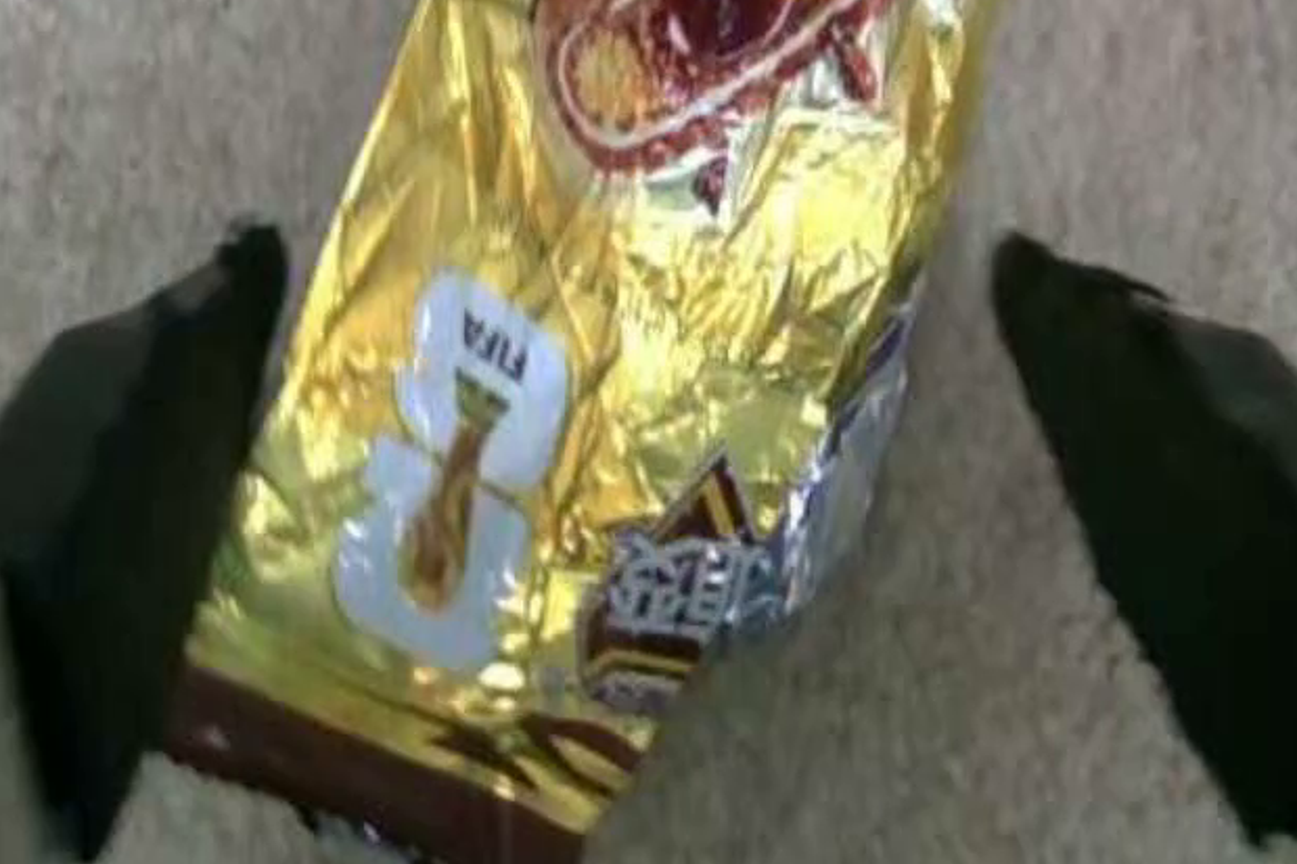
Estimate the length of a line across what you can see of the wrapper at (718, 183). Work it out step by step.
Physical span: about 6.5 cm
Edges: (391, 69), (928, 257)
Span in pixels = sqrt((928 - 391)^2 + (257 - 69)^2) = 569 px
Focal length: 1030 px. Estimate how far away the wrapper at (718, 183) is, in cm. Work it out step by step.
Distance = focal length * physical span / span in pixels = 1030 * 6.5 / 569 = 11.8 cm
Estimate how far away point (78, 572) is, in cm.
7.9
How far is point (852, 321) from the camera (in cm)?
11.5
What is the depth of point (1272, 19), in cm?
13.9
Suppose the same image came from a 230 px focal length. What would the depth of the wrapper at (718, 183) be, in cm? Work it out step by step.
Distance = focal length * physical span / span in pixels = 230 * 6.5 / 569 = 2.6 cm
